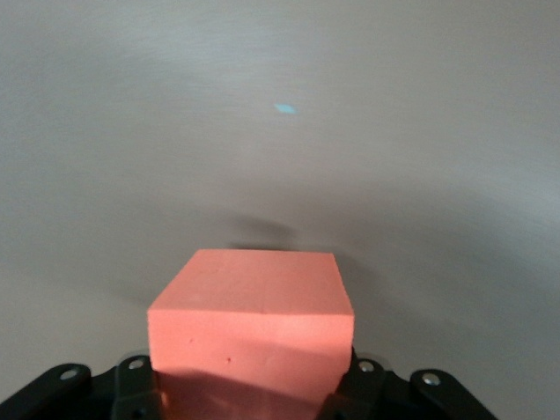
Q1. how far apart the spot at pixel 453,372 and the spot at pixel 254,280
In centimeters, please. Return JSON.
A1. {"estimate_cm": 14.7}

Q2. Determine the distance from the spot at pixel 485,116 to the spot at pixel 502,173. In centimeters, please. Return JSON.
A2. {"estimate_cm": 3.0}

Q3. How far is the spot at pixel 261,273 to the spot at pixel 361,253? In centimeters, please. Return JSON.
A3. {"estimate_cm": 7.5}

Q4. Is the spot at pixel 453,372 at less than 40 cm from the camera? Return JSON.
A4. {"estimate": true}

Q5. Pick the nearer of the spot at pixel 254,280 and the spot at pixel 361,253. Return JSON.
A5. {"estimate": "spot at pixel 254,280"}

